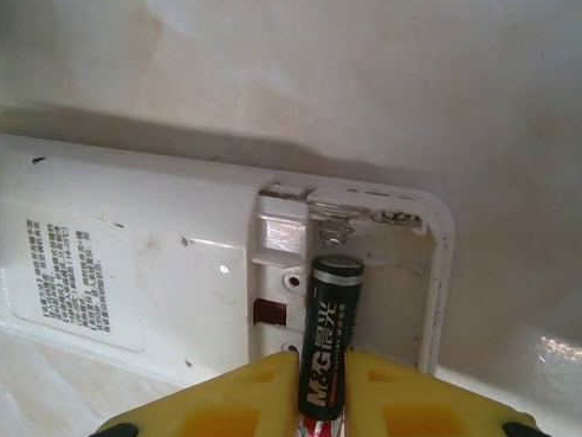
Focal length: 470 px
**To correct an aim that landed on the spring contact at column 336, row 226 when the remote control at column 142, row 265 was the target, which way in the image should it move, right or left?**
left

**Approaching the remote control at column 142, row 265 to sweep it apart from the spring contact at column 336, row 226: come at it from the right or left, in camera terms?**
right

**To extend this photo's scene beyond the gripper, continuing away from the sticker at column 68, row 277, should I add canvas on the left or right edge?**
right

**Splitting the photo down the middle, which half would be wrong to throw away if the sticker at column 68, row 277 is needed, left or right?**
left

